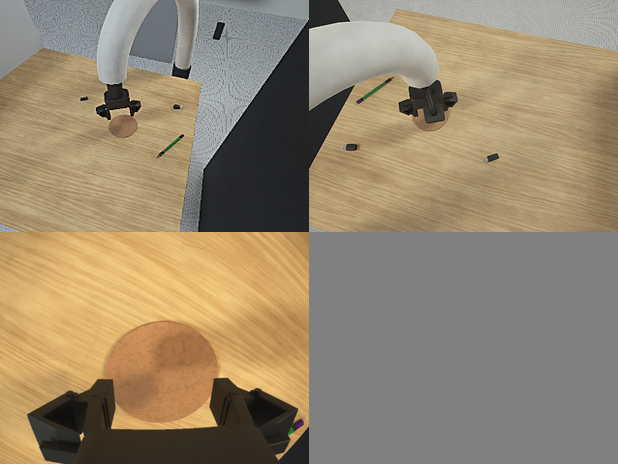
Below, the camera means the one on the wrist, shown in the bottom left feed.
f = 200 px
At what distance from the camera does the coaster at (162, 371) appear? Tell me briefly.
It's about 17.4 centimetres away.

Camera-to-spot at (102, 301) range? Tell me briefly.
I'd estimate 15.5 centimetres.

the depth at the spot at (73, 263)? Tell me briefly.
That's 14.3 centimetres.

Is the spot at (20, 268) nearer the camera than the spot at (17, 393) is? Reply YES or NO.
YES.

For this image, determine the depth of the spot at (38, 272). Tell me briefly.
Depth: 14.2 centimetres.

